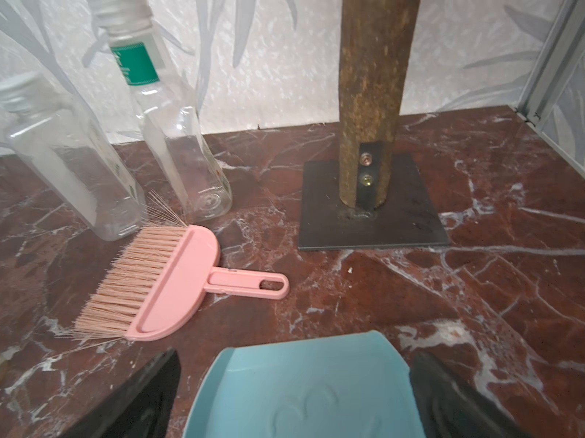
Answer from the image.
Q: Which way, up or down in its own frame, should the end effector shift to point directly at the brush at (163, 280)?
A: down
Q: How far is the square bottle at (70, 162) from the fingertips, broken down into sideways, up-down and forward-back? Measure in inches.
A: left: 8.8 inches; up: 1.1 inches; forward: 7.0 inches
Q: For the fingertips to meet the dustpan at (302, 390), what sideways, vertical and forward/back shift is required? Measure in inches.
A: right: 0.2 inches; down: 3.4 inches; forward: 1.6 inches
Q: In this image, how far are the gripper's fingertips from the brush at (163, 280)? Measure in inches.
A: 7.9 inches
